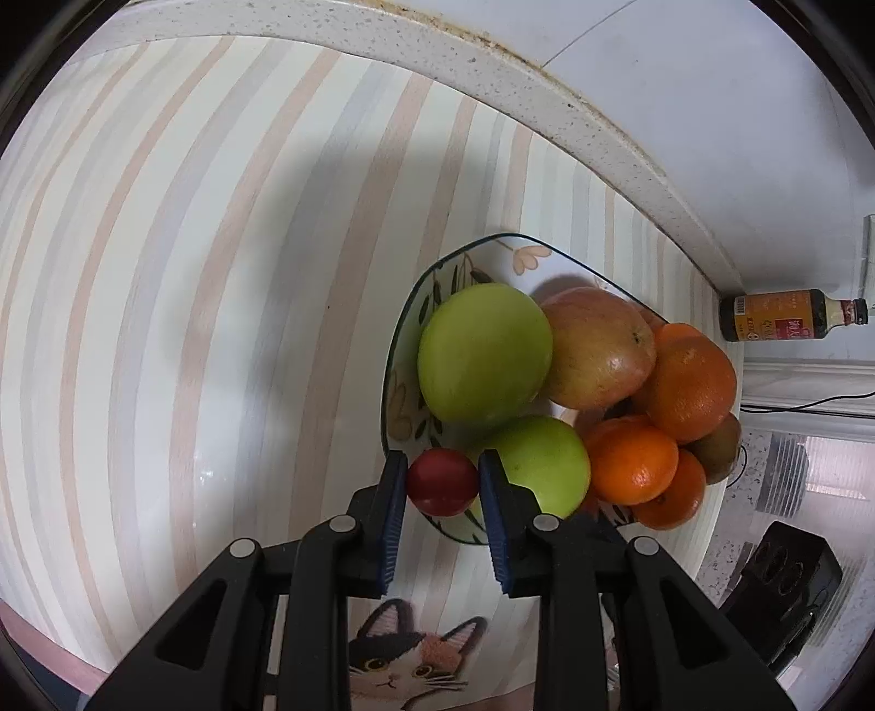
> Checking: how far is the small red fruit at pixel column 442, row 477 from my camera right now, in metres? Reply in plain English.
The camera sees the small red fruit at pixel column 442, row 477 at a depth of 0.113 m.
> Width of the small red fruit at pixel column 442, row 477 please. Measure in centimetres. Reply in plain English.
Measured across, the small red fruit at pixel column 442, row 477 comes to 2.6 cm.
